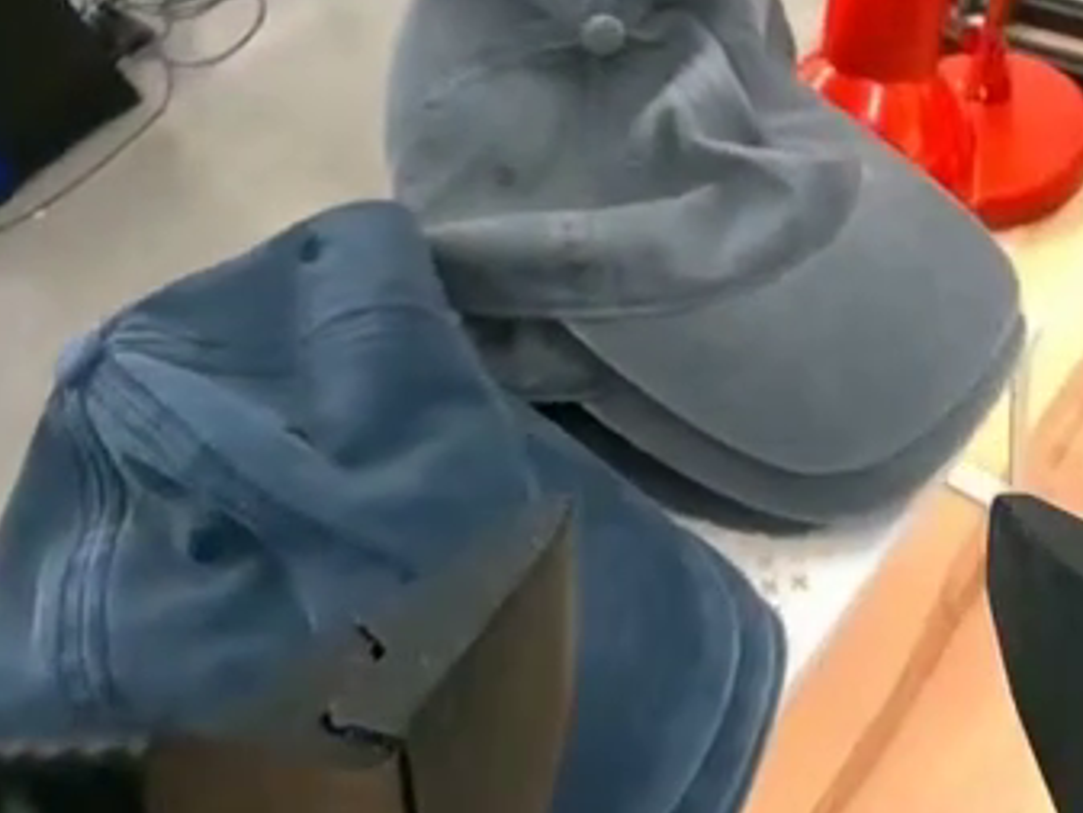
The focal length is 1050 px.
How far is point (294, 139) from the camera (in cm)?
231.3
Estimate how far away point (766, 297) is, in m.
0.369
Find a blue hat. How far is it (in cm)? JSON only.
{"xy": [284, 441], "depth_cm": 28.6}
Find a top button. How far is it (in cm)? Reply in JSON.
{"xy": [605, 27], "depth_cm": 38.0}
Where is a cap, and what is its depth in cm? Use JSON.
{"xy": [657, 200], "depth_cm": 37.9}
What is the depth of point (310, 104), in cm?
237.9
